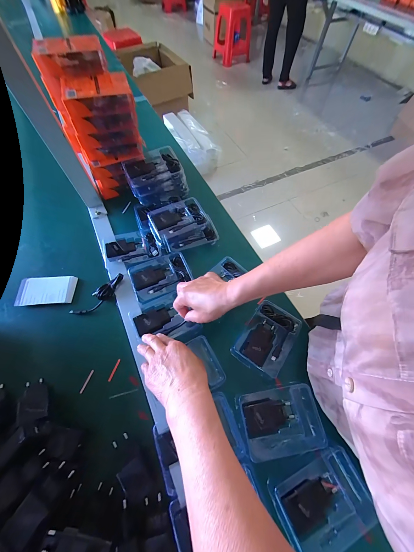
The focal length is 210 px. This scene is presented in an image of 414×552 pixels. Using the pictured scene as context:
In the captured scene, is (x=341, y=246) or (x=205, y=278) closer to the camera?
(x=341, y=246)

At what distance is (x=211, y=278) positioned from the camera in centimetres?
35.8

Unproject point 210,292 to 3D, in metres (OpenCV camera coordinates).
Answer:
(0.006, 0.025, 0.321)

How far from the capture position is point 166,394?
0.863ft

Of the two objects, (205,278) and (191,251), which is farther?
(191,251)

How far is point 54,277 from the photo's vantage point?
0.460m

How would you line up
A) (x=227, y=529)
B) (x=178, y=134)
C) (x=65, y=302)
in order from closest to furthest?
(x=227, y=529)
(x=65, y=302)
(x=178, y=134)

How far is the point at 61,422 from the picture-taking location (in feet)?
1.124

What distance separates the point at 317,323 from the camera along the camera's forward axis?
1.256ft

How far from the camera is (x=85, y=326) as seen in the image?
423 mm

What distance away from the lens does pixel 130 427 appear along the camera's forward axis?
34.0 cm

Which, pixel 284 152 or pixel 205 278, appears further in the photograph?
pixel 284 152

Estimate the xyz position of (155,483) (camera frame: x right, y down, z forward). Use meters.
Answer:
(-0.074, 0.302, 0.305)

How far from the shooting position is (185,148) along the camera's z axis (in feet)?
4.976

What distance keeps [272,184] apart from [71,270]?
1648 millimetres

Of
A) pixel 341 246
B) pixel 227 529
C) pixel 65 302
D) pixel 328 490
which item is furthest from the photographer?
pixel 65 302

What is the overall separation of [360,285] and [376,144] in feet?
8.551

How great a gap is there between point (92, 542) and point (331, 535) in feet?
0.993

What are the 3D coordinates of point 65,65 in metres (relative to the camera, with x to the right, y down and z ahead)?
(-0.285, -0.423, 0.421)

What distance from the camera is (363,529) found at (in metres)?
0.274

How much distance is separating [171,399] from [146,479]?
0.164 meters

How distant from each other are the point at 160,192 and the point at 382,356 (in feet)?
1.743

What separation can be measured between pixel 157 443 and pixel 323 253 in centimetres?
35.9
